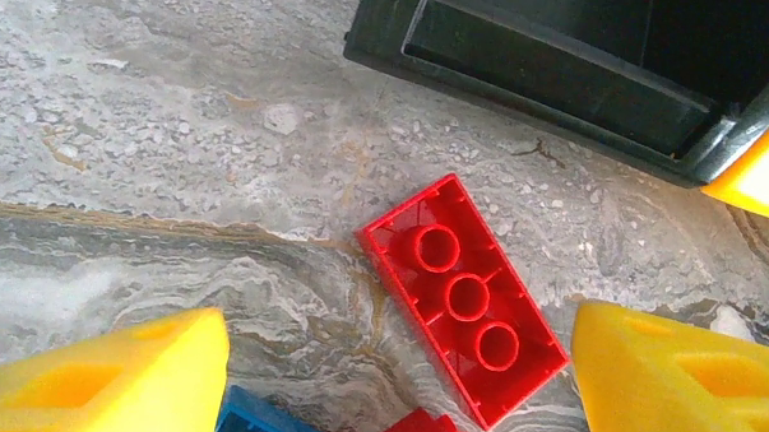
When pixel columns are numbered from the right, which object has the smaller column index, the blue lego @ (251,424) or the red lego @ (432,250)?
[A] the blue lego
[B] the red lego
B
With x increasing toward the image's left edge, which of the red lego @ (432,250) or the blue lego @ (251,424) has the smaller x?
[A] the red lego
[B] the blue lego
A
